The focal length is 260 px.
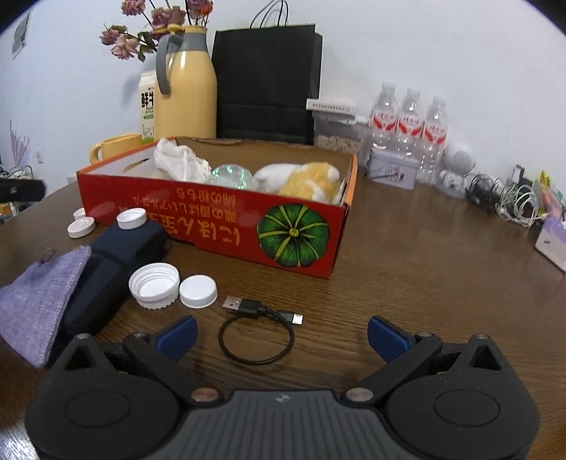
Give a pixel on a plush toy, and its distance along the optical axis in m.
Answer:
(311, 180), 0.275 m

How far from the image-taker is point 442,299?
0.693 feet

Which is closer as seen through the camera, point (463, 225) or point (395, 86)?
point (463, 225)

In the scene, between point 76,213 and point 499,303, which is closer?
point 499,303

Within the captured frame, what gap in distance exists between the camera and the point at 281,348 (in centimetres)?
16.3

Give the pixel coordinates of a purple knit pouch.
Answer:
(39,301)

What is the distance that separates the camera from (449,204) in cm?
45.8

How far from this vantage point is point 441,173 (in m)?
0.534

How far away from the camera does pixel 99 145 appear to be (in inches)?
17.05

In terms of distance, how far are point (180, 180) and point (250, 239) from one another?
0.145 metres

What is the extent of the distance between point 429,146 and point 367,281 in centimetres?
45.7

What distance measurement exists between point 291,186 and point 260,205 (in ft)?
0.276

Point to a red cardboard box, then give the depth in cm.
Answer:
(212, 226), 22.5 cm

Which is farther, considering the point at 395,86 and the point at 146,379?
the point at 395,86

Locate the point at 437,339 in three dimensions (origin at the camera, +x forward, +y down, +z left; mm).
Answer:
(80, 31, -56)

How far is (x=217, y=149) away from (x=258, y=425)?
44.2cm

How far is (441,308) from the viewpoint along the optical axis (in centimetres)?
20.3

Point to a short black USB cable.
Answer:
(258,331)

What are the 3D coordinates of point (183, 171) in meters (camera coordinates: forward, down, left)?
(0.298, -0.104, 0.124)

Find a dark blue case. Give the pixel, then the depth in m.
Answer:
(117,269), 0.172 m

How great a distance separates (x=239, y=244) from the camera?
0.228 meters

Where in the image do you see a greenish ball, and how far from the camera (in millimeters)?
[232, 175], 264 millimeters

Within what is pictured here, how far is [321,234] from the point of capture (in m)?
0.199
